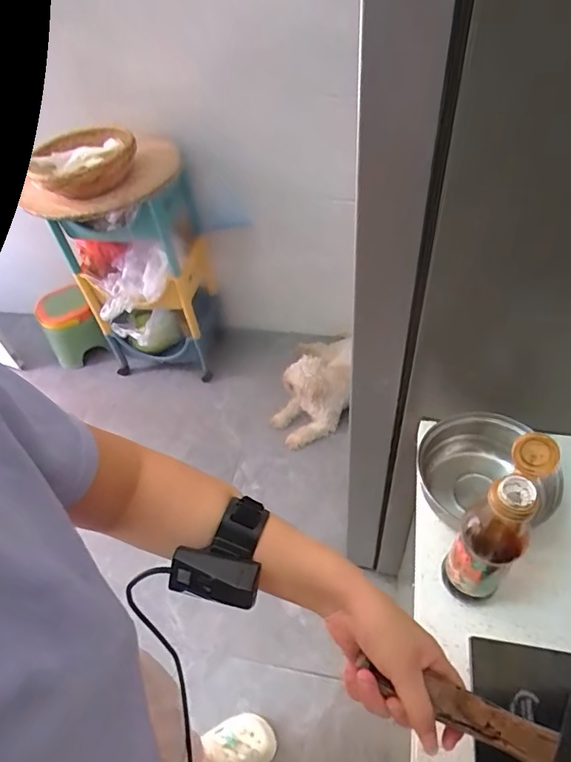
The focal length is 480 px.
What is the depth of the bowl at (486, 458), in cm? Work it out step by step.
Edges: (417, 471), (562, 471)
Actual size ≈ 20.3 cm
Apparent size = 562 − 417 = 145 px
Distance = focal length × actual size ÷ apparent size = 480 × 20.3 ÷ 145 = 67.2 cm
